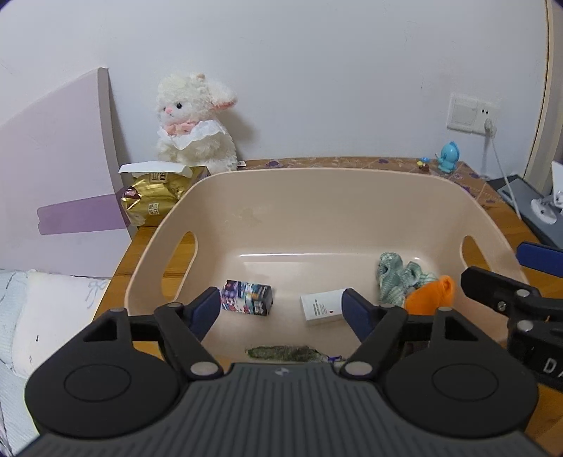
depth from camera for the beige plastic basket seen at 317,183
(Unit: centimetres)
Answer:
27.9 centimetres from the camera.
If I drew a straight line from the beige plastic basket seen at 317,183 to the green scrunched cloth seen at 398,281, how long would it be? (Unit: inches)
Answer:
5.3 inches or so.
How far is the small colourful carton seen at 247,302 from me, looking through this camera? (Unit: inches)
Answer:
Around 10.4 inches.
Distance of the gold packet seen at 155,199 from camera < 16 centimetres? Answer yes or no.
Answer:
No.
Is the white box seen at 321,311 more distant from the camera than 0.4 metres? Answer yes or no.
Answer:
No.
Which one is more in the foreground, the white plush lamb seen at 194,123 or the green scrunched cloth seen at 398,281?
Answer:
That's the green scrunched cloth.
